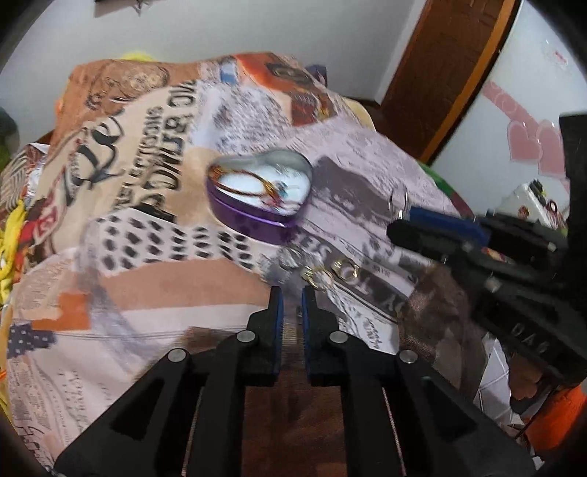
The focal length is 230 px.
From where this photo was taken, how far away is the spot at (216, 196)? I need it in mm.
175 millimetres
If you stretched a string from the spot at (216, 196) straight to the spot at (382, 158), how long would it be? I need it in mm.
240 millimetres
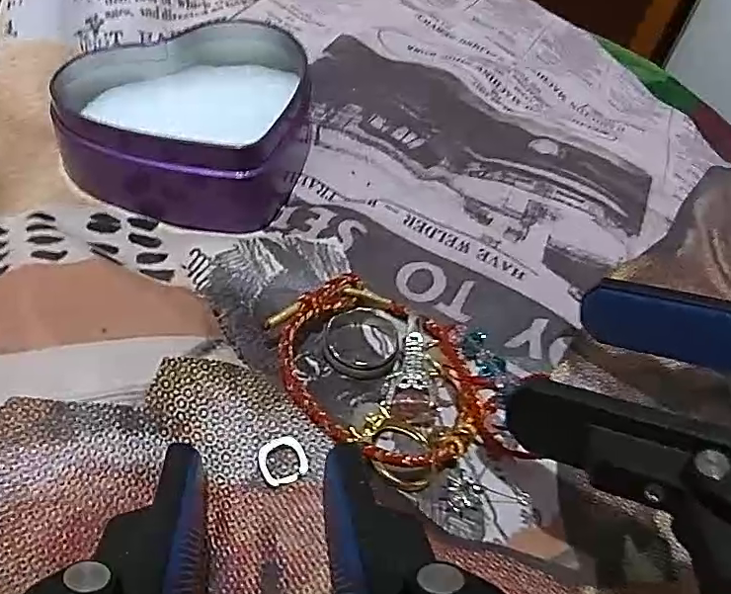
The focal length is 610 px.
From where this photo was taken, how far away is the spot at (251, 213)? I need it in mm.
196 millimetres
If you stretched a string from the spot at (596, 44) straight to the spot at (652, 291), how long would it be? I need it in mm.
274 millimetres
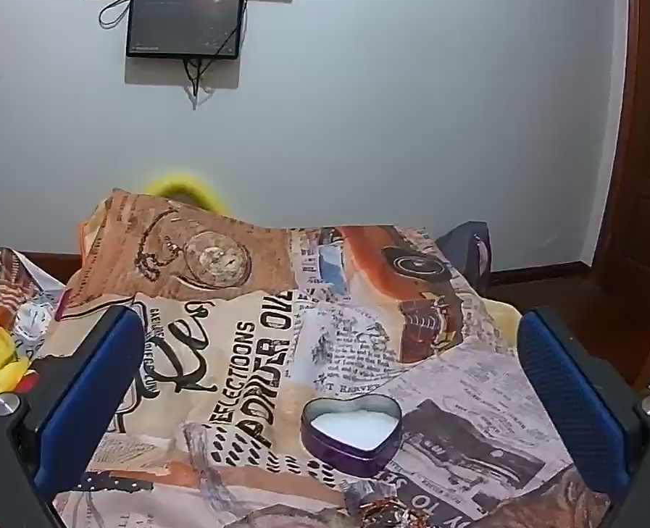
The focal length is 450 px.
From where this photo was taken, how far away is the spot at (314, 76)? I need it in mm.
1496 millimetres
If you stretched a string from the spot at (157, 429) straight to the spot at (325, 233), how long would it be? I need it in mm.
745 millimetres
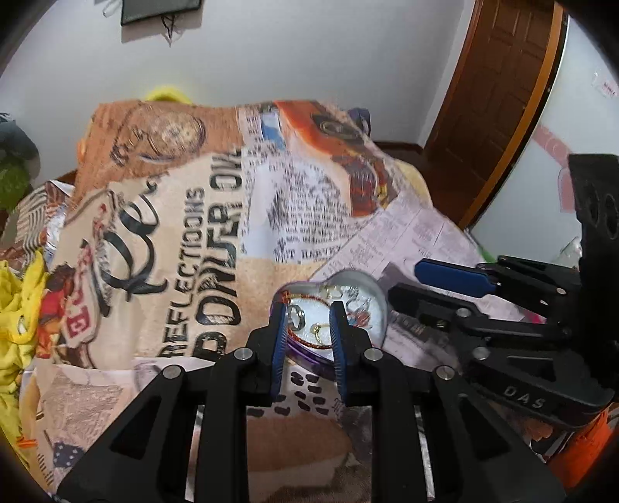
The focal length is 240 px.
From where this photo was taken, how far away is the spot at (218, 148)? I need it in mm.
420 millimetres
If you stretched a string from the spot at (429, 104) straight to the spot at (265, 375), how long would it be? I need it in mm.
2259 millimetres
